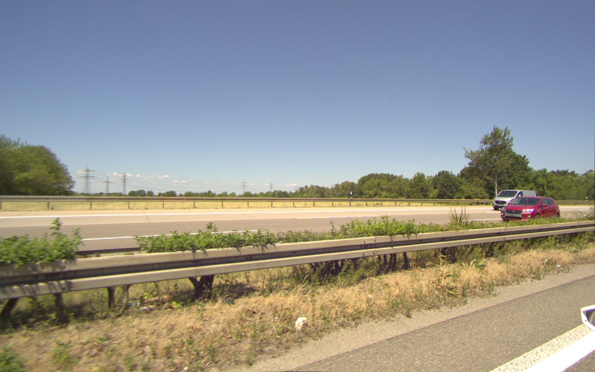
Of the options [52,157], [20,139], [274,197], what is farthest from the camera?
[52,157]

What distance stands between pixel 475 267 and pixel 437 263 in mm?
663

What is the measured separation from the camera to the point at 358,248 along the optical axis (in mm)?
4736

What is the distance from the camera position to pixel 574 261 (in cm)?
672

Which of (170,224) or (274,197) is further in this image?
(274,197)

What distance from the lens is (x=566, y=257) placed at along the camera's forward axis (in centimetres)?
679

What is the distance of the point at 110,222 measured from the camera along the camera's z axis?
468 inches

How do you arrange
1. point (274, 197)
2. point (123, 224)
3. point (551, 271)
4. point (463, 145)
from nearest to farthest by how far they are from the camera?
point (551, 271) → point (123, 224) → point (274, 197) → point (463, 145)

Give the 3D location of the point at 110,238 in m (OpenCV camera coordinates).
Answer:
(-5.30, 1.35, 8.56)

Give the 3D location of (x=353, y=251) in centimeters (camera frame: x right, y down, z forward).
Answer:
(83, 94, 474)

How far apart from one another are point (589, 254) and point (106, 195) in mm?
21767

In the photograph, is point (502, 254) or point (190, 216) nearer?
point (502, 254)

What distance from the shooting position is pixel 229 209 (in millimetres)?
19200

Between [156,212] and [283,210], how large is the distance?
7583 millimetres

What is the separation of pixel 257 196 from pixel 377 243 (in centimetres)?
1892

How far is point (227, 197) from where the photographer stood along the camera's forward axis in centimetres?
2232

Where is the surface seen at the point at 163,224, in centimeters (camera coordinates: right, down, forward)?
(-527, 134, 1183)

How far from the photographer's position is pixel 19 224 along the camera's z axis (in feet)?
35.2

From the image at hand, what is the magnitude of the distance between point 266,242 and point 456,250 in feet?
15.0

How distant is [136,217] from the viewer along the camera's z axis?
13.7m

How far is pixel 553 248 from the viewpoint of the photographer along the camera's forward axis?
24.9 feet

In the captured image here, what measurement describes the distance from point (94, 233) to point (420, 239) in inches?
365

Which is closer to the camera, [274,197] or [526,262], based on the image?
[526,262]
